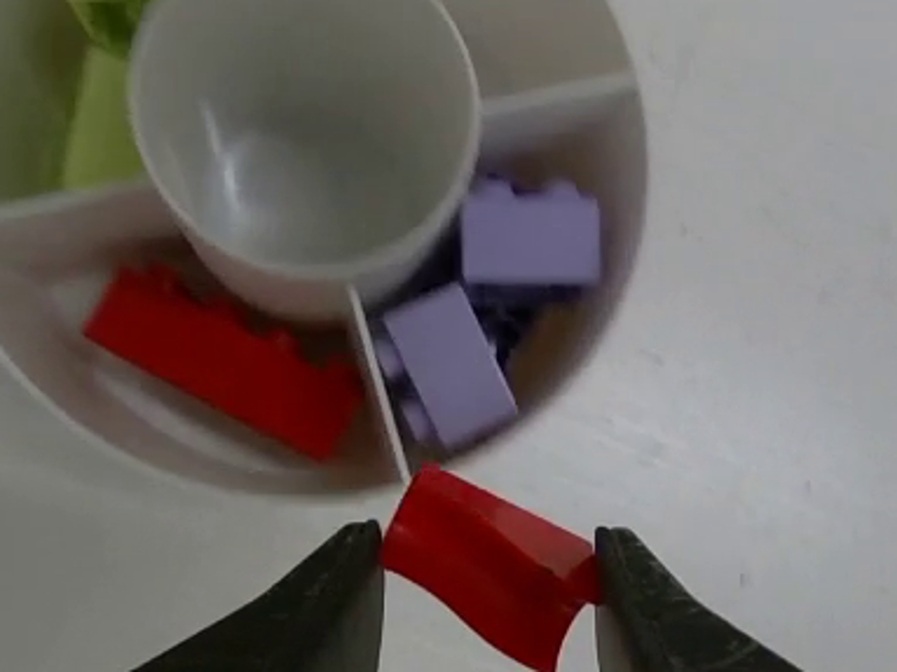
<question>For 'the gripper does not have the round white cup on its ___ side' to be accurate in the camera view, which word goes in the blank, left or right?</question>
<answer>Right.</answer>
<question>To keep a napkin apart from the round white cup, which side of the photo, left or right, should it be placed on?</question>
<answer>Right.</answer>
